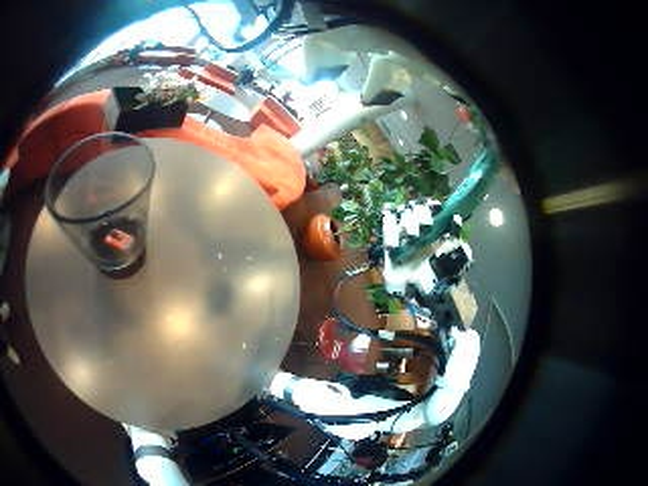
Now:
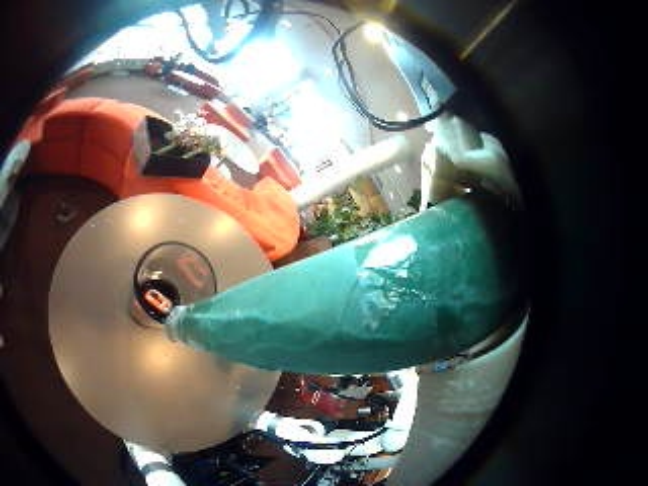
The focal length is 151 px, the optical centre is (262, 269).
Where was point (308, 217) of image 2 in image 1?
[314, 166]
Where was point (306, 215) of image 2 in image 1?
[311, 164]
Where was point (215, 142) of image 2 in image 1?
[191, 88]
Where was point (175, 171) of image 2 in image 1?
[150, 123]
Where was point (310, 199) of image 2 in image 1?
[313, 144]
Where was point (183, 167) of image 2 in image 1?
[158, 117]
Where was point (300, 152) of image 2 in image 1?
[296, 101]
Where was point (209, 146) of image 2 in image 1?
[185, 94]
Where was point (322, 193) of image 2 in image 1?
[324, 136]
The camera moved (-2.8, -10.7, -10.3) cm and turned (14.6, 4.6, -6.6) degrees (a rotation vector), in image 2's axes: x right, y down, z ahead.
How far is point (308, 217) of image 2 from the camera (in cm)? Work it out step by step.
In image 1: (314, 166)
Lens distortion: too large to triangulate
Depth by eye ~ 398.8 cm
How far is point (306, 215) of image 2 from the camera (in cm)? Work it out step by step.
In image 1: (311, 164)
Lens distortion: too large to triangulate
Depth by eye ~ 398.6 cm
